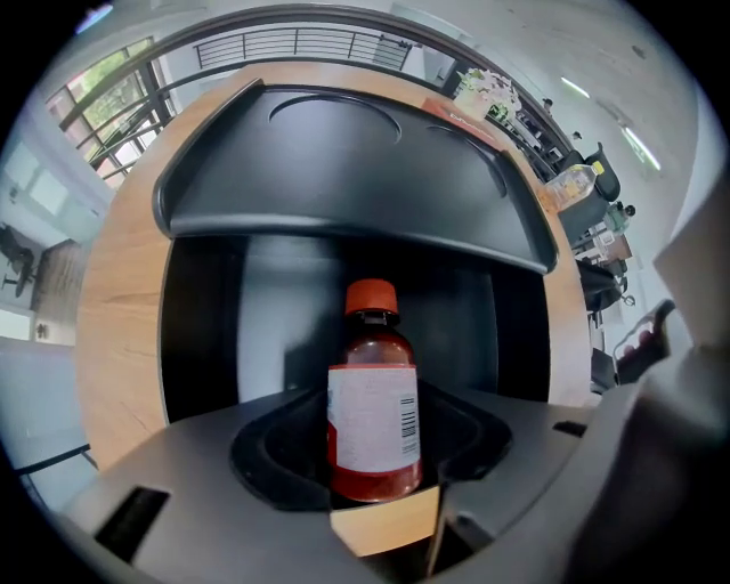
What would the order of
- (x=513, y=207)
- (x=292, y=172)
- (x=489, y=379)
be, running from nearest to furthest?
(x=292, y=172) → (x=513, y=207) → (x=489, y=379)

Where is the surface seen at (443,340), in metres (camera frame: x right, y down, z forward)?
(0.062, 0.037, 0.131)

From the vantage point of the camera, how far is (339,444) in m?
0.066

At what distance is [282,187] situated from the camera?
2.47 inches

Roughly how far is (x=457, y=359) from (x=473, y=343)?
2.3cm

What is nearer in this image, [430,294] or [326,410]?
[326,410]

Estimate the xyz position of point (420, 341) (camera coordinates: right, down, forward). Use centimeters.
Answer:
(4.1, 3.6, 12.7)

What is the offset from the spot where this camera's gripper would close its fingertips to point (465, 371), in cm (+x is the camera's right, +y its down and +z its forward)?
(7.9, 1.3, 2.2)

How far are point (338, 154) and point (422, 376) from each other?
0.156 meters

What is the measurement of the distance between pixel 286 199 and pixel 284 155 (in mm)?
30

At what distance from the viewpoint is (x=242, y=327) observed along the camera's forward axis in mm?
97

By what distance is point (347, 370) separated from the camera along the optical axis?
0.073 meters

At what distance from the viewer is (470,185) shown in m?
0.095

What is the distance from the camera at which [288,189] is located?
63 millimetres

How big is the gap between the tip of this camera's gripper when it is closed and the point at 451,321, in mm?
75

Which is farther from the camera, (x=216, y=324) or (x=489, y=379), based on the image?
(x=489, y=379)

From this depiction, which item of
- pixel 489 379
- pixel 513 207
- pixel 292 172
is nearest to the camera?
pixel 292 172

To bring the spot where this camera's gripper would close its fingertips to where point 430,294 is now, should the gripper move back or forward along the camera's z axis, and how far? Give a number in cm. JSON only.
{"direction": "forward", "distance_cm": 2.5}

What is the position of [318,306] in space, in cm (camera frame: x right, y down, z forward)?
(-3.2, 0.7, 11.1)

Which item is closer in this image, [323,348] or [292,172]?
[292,172]

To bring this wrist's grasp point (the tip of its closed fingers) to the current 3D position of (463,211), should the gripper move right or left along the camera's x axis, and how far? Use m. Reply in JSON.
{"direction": "right", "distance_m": 0.048}

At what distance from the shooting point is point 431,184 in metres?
0.084

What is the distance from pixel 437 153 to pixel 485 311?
5.60 inches

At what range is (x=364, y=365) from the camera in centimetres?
7.3

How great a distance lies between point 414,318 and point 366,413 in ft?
0.259

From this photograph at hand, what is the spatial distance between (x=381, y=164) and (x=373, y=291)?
6.7 cm

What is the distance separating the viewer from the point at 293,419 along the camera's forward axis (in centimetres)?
6.6
